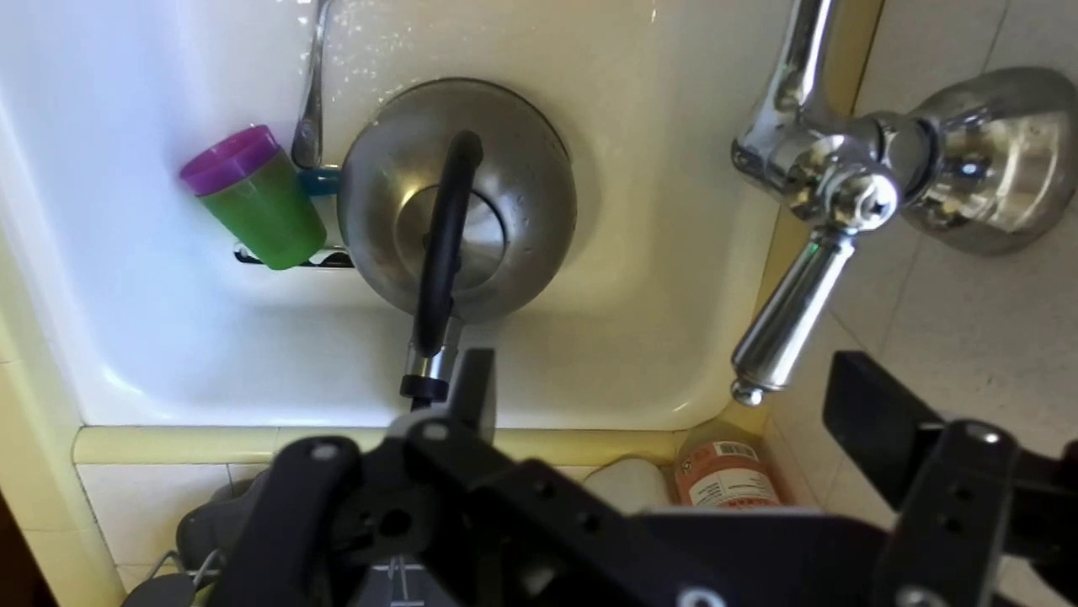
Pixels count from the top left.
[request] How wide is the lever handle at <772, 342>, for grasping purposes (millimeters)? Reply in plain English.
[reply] roughly 16 mm
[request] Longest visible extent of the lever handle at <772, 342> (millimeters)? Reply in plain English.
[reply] I'd put the lever handle at <772, 342> at 64 mm.
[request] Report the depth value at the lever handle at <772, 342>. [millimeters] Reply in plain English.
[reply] 197 mm.
